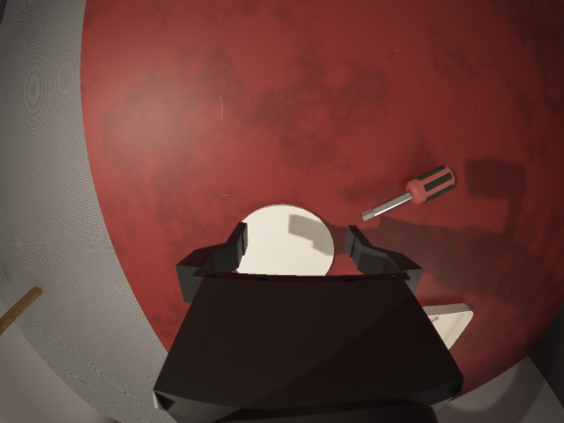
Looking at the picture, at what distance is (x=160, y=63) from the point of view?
14.6 centimetres

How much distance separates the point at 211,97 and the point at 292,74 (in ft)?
0.21

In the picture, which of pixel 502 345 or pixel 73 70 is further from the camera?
pixel 73 70

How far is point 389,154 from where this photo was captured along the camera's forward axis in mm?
172

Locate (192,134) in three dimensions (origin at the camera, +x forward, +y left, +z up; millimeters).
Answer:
(168, 71, 61)

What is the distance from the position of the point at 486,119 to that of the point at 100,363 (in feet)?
9.26

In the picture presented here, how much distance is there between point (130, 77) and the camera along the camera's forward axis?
0.15 metres

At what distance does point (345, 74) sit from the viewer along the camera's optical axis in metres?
0.15

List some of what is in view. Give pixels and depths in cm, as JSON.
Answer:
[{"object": "screwdriver", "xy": [417, 190], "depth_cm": 16.1}, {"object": "coaster", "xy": [286, 242], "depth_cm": 19.5}]

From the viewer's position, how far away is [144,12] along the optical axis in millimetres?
126

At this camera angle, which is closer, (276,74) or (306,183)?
(276,74)

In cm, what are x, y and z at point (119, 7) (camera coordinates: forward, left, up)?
(11.9, 15.6, 19.5)

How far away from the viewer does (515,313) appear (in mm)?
259

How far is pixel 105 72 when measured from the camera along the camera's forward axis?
5.66 inches

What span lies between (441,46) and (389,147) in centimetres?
11.5

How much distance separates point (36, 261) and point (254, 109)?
2.06 m

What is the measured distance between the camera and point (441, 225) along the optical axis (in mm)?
193

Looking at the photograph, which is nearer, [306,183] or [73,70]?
[306,183]
